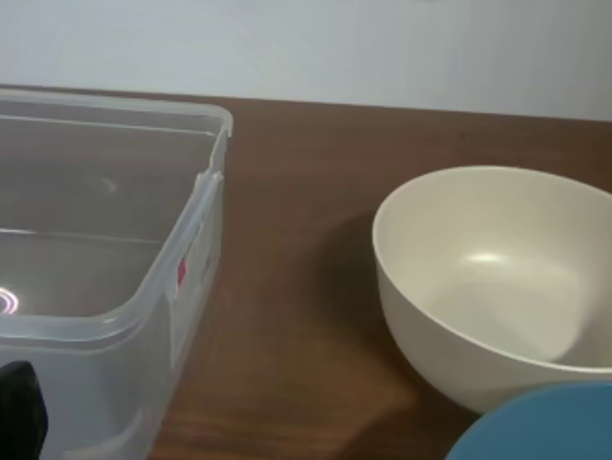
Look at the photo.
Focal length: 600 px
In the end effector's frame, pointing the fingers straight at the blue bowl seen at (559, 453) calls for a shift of 0.09 m to the right and 0.13 m down.
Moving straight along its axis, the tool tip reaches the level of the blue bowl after 0.10 m.
